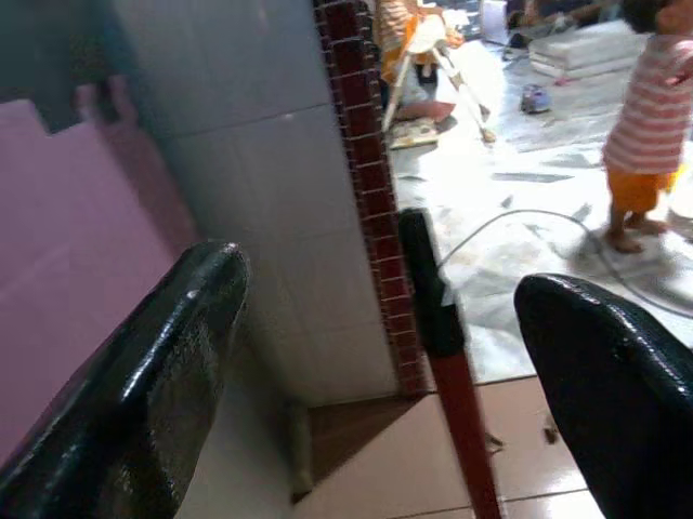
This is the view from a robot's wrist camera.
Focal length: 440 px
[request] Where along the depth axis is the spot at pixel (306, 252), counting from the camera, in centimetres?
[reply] roughly 89.2 centimetres
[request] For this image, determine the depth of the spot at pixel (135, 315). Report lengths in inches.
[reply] roughly 2.7 inches
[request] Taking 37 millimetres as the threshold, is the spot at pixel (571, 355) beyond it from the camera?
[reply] yes
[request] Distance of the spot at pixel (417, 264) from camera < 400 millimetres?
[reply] yes
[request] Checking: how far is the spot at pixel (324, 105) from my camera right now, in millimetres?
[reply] roughly 741 millimetres
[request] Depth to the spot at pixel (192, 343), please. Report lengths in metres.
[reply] roughly 0.069 metres
